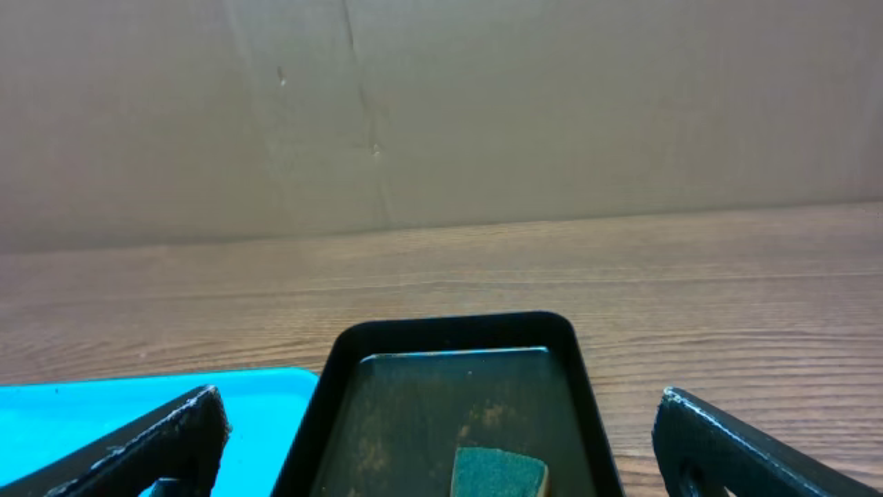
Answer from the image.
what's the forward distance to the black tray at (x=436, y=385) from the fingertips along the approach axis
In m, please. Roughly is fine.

The along-axis distance from the fingertips to the black tray at (x=436, y=385) works out to 0.20 m.

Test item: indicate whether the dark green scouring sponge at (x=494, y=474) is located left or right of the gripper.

To grasp the dark green scouring sponge at (x=494, y=474), the jaws have to slide right.

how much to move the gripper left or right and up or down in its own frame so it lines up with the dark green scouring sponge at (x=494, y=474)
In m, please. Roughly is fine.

The sideways and vertical offset from the gripper's axis to the dark green scouring sponge at (x=494, y=474) is 0.03 m to the right and 0.15 m down.

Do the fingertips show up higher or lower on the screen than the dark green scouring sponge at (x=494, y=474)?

In the image, the fingertips appear higher than the dark green scouring sponge at (x=494, y=474).

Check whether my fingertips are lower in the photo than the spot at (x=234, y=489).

No.

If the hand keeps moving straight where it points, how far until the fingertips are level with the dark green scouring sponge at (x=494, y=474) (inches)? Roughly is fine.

In the pointing direction, the distance still to close between the jaws and the dark green scouring sponge at (x=494, y=474) is 4 in.

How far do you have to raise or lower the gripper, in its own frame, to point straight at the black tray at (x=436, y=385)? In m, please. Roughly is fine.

The up/down offset of the black tray at (x=436, y=385) from the tool axis, in gripper coordinates, is 0.17 m down.

